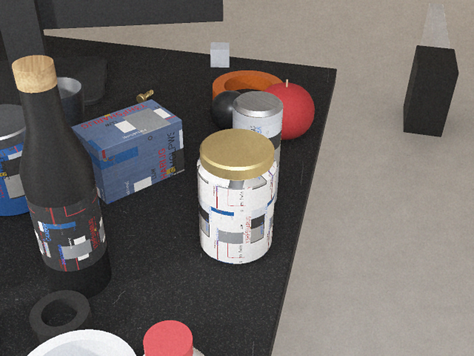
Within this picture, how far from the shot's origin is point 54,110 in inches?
16.58

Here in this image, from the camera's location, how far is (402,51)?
3.095 metres

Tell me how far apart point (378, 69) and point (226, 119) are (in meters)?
2.345

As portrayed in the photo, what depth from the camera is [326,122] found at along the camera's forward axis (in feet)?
8.003

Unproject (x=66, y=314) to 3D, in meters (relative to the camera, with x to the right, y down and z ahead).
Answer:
(-0.160, 0.128, 0.506)

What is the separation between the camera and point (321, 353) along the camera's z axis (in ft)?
4.774

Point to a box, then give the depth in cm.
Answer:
(132,148), 62.3 cm

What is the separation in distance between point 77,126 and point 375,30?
119.71 inches

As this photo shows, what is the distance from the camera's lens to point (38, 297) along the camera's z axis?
52.3 cm

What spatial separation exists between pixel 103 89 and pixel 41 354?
1.705 feet

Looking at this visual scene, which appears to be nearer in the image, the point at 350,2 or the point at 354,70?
the point at 354,70

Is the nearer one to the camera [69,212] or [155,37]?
[69,212]

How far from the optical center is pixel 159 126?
63.7 centimetres

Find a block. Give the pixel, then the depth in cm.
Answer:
(220, 55), 93.3 cm

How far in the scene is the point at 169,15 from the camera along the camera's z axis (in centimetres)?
84.7

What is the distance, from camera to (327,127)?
240.3 centimetres

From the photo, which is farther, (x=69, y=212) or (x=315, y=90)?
(x=315, y=90)

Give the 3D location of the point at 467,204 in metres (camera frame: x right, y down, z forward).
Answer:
(0.843, 0.096, 1.978)

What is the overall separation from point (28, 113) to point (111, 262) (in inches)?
7.95
